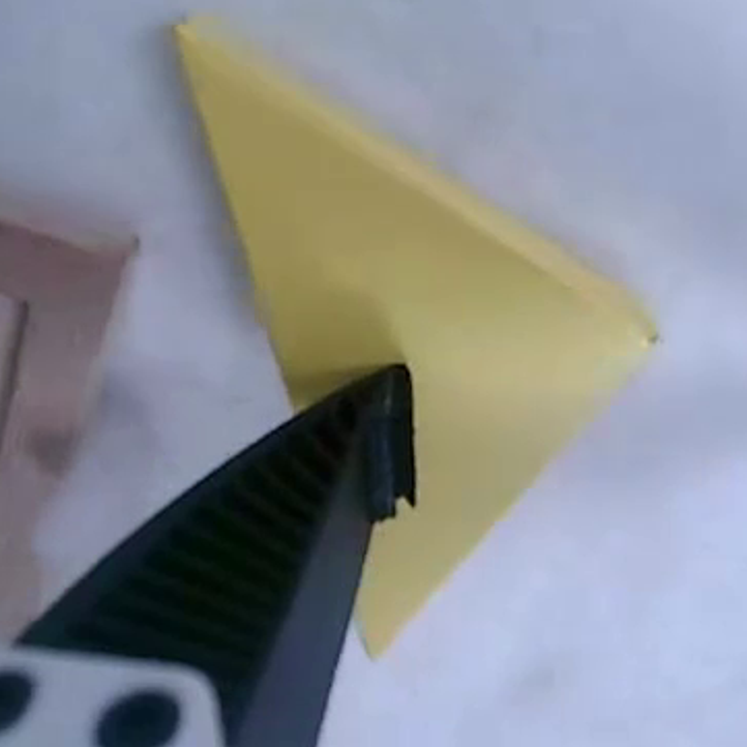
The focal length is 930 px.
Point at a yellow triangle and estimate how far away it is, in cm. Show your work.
Location: (379, 265)
Edges: (272, 341), (558, 249)
Size in pixels = sqrt((558 - 272)^2 + (341 - 249)^2) = 300 px
Actual size ≈ 3.7 cm
Distance = focal length * actual size / size in pixels = 930 * 3.7 / 300 = 11.5 cm
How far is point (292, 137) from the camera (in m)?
0.105
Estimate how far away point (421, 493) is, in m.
0.125
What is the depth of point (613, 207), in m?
0.111
